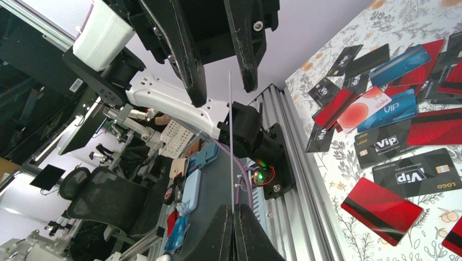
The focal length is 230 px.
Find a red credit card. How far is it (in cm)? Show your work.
Position in the image: (384, 211)
Edge pixels: (367, 226), (393, 192)
Size in the image = sqrt((393 - 367)**2 + (226 - 192)**2) = 43 px
Actual size ~ 5.3 cm
Distance from the camera = focal length * actual size / size in the image = 230 * 5.3 / 43 = 28.3 cm
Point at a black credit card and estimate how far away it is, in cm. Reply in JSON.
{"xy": [320, 141], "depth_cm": 44.2}
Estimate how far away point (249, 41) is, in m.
0.109
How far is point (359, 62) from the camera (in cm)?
47.9
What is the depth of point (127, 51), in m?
0.443
